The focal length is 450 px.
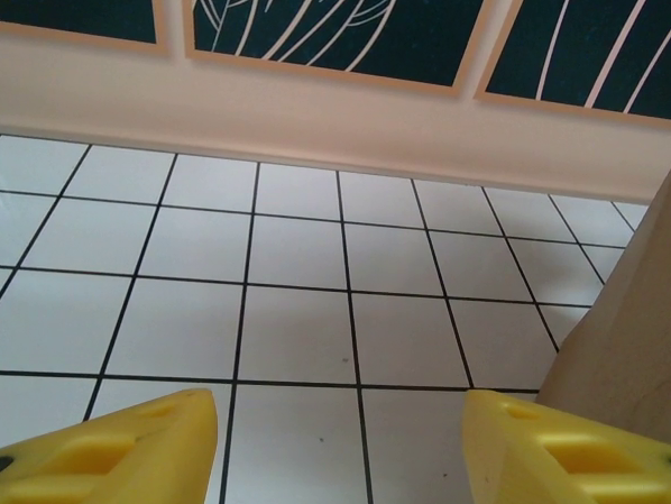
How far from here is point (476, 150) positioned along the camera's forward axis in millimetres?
608

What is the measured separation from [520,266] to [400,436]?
25.8 cm

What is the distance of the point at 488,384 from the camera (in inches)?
15.13

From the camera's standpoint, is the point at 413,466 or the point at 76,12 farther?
the point at 76,12

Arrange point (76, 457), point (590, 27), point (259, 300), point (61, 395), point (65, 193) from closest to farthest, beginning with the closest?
point (76, 457), point (61, 395), point (259, 300), point (65, 193), point (590, 27)

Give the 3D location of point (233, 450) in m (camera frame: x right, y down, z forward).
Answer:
(-0.071, 0.140, 0.311)

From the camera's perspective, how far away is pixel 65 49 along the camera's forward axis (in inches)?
19.15

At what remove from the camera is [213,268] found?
0.423 metres

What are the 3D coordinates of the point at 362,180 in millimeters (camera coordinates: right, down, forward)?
(35, -91, 565)

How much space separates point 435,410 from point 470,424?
0.950 ft

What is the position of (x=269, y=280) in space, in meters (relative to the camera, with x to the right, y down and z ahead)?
(-0.063, 0.027, 0.425)

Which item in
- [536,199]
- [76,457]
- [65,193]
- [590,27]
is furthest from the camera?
[536,199]

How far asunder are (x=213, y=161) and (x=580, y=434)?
523 millimetres

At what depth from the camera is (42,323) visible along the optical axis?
0.352 meters

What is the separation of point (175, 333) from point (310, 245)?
165 millimetres

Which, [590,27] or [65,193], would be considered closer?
[65,193]

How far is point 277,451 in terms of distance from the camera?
0.315 metres

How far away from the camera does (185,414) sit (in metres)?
0.078

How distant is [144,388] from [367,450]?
6.80 inches

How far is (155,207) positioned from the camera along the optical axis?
0.467 metres

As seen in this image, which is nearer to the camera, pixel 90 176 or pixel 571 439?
pixel 571 439

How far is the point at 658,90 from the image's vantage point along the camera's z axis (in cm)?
56.0

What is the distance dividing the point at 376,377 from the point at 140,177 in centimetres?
34.0
